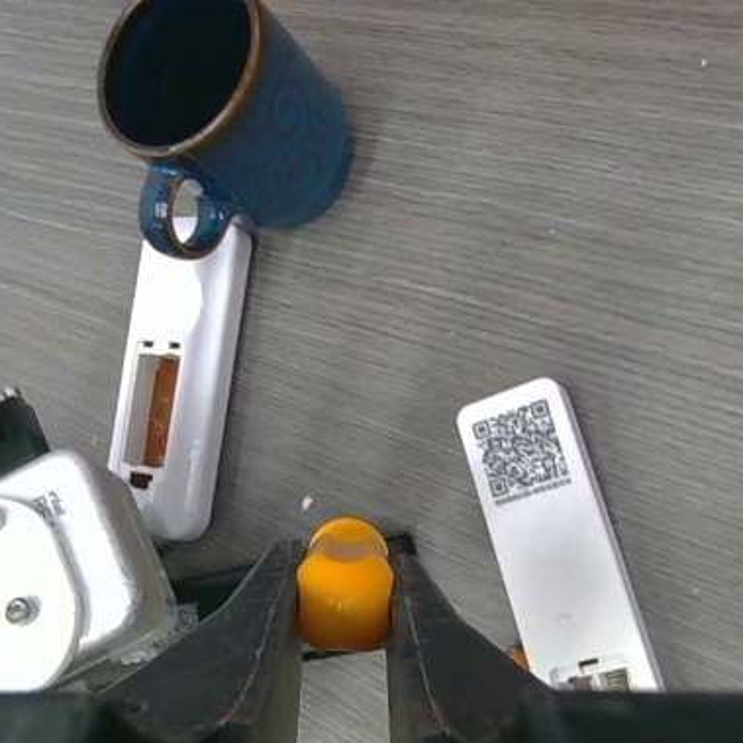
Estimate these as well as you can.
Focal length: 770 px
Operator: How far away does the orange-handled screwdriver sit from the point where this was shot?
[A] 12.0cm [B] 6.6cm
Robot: [A]
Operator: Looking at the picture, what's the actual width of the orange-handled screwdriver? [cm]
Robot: 1.5cm
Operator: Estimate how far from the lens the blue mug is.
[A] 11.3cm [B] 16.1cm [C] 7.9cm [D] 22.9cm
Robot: [D]
